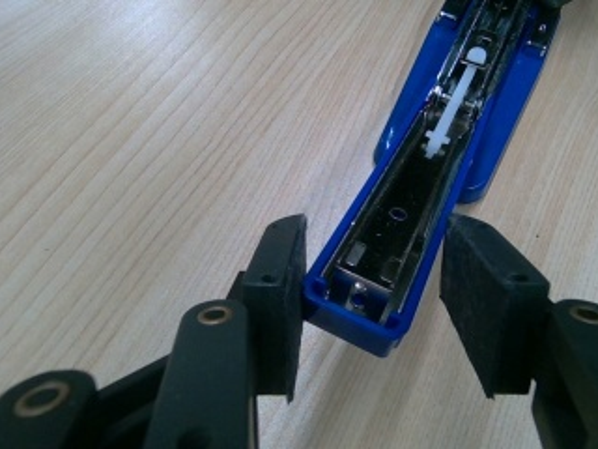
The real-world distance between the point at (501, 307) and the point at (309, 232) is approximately 10.2cm.
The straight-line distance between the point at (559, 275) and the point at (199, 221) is 14.5cm.
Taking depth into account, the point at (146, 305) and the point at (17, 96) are 13.3cm apart.
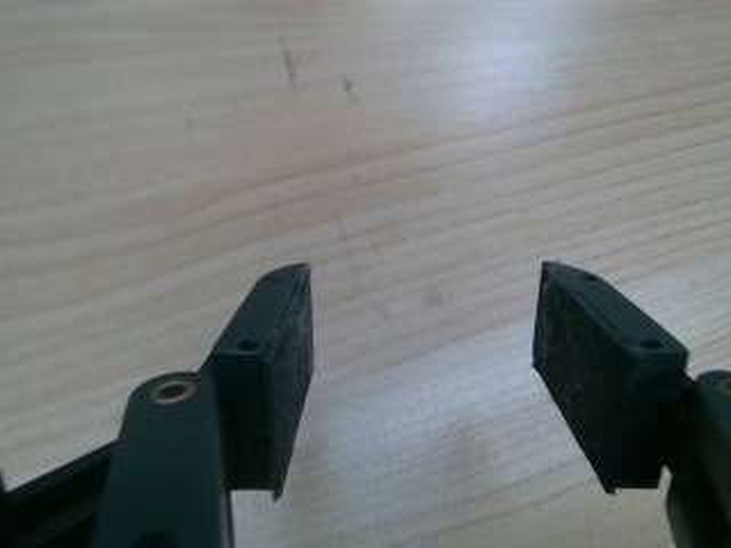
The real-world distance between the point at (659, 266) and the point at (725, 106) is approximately 9.8cm.
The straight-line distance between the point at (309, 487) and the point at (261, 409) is 6.0cm.
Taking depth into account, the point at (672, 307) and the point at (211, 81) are 18.5cm apart.
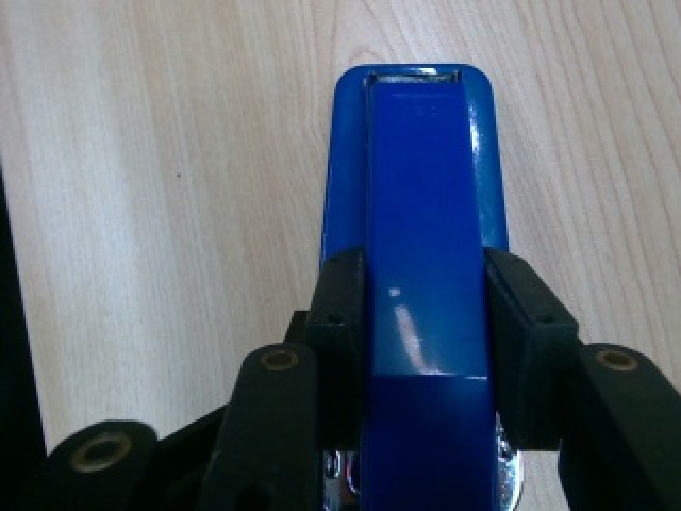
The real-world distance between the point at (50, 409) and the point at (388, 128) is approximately 13.9cm.
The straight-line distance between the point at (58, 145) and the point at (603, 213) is 18.3cm.
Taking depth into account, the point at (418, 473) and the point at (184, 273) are 10.4cm apart.
